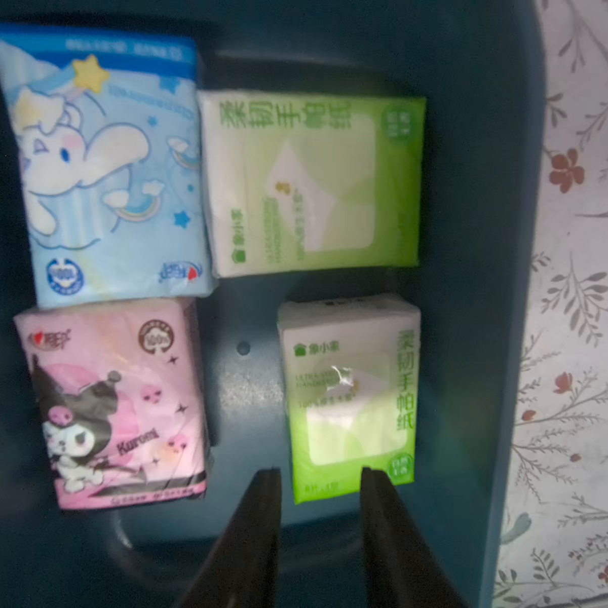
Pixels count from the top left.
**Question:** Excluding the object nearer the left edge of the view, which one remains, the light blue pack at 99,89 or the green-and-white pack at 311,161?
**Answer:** the green-and-white pack

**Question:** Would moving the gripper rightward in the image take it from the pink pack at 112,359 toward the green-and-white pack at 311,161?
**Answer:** yes

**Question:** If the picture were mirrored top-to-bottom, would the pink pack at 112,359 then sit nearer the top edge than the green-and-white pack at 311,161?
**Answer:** yes

